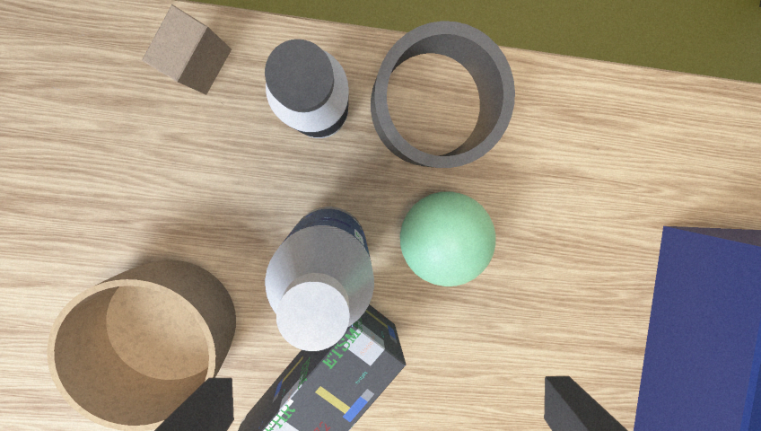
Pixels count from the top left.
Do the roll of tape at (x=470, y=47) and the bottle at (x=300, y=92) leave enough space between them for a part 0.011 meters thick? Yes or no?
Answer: Yes
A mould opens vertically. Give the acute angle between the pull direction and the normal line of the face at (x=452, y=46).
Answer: ~90°
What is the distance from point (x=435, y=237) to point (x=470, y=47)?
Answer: ~0.127 meters
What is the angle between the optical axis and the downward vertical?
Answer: ~9°
